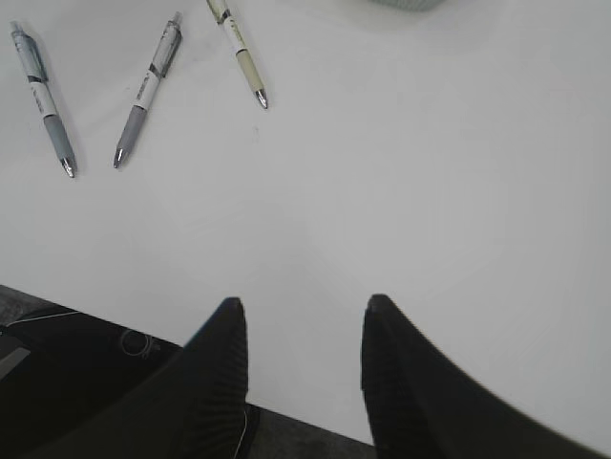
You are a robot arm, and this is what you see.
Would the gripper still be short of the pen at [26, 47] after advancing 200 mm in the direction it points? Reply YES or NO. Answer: YES
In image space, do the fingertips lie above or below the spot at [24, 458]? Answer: above
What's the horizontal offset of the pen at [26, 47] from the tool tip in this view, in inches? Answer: 9 left
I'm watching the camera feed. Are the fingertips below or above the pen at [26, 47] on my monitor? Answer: below
